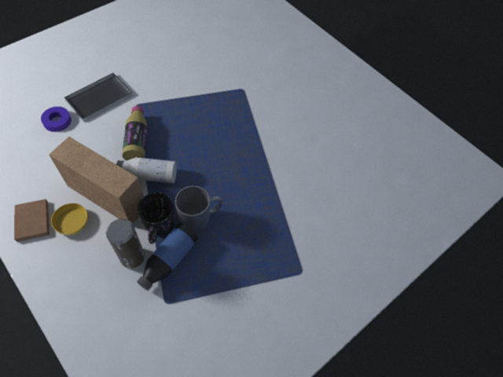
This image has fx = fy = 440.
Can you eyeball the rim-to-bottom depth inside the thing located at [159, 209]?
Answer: 2.5 inches
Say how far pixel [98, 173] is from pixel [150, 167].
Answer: 5.3 inches
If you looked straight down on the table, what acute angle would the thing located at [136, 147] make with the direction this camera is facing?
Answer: 8 degrees
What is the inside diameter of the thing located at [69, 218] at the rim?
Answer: 2.9 inches
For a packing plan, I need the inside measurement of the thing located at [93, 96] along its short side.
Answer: 3.5 inches
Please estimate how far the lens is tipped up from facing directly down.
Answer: 31 degrees
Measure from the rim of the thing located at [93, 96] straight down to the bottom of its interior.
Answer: 0.4 inches
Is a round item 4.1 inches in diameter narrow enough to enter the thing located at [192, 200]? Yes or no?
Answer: no
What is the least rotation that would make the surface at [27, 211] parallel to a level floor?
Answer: 0 degrees
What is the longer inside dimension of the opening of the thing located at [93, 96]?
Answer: 5.6 inches
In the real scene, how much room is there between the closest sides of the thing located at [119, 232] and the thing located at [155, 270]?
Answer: 0.6 inches
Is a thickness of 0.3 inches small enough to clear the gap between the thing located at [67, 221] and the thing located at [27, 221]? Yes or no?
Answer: yes
